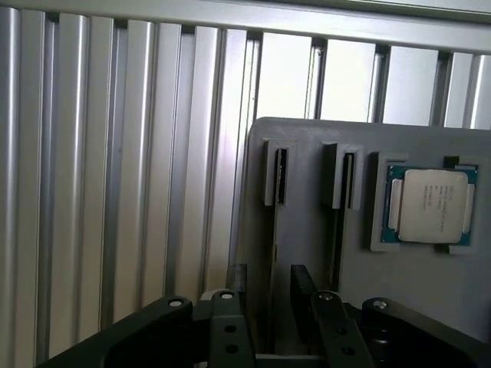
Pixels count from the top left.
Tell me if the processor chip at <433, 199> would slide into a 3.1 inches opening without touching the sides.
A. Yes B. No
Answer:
A
